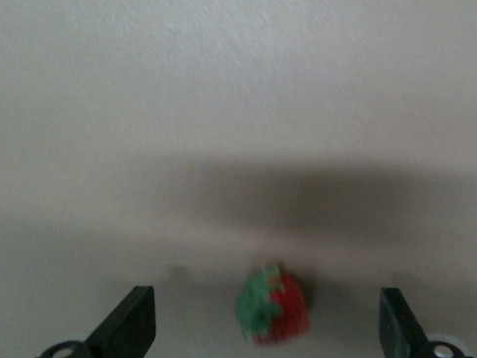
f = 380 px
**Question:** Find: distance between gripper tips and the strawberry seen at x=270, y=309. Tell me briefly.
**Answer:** From the end effector fingertips to the strawberry seen at x=270, y=309 it is 0.6 cm.

